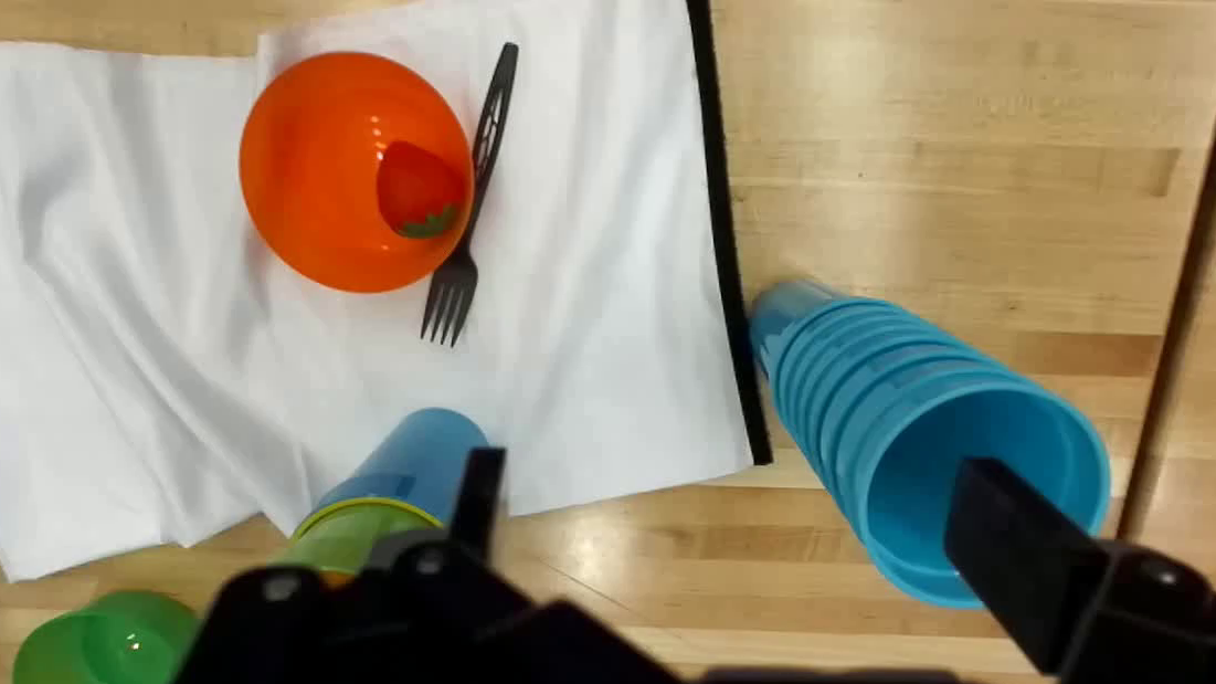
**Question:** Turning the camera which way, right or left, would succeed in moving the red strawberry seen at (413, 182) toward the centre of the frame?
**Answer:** left

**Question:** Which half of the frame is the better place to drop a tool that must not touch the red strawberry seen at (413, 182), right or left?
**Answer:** right

